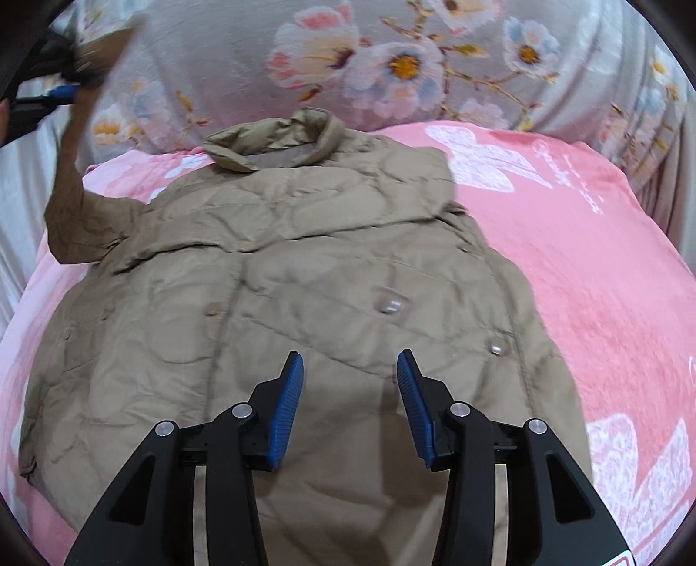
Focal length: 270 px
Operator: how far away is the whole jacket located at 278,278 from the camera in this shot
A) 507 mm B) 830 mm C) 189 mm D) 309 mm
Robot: C
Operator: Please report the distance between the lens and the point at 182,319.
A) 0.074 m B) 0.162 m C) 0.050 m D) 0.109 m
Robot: B
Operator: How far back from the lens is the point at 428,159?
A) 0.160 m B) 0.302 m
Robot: B
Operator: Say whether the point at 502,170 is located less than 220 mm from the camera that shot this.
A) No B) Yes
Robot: A
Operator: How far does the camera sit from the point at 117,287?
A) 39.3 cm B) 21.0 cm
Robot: B
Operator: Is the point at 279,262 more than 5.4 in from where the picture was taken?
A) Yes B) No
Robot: A
